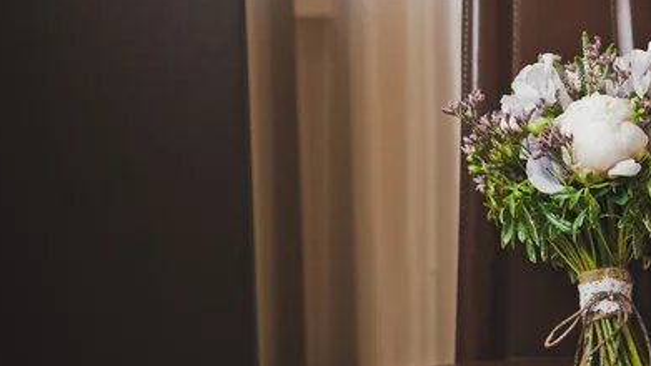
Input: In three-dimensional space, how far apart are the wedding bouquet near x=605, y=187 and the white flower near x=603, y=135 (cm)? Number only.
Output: 4.7
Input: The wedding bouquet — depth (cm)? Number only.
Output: 92.2
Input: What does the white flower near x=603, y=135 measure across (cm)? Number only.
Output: 7.0
